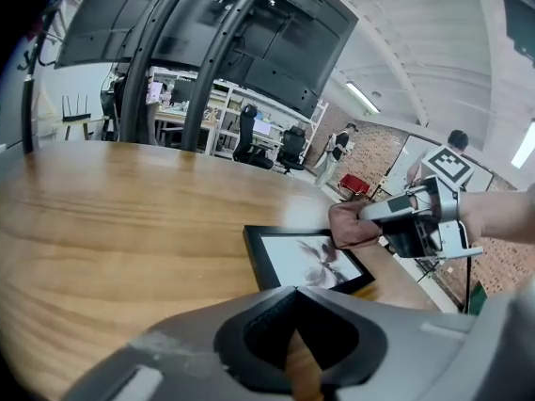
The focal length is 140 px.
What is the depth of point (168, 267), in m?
0.097
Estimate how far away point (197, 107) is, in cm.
29.9
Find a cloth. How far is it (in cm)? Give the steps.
Position in the image: (347, 227)
Endpoints: (330, 229), (369, 220)
Span in the image = √((369 - 330)² + (229 - 220)²) = 40 px
Actual span ≈ 6.2 cm
Distance from the camera = focal length · actual span / span in the image = 140 · 6.2 / 40 = 21.7 cm
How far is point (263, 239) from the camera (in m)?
0.165
